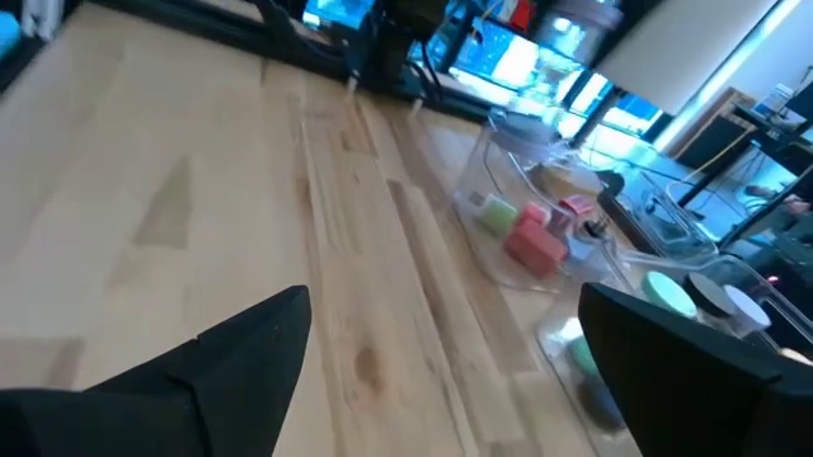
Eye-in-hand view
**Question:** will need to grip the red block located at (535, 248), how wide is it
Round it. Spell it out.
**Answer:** Six centimetres.

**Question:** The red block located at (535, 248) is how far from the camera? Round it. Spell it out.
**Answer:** Forty-three centimetres.

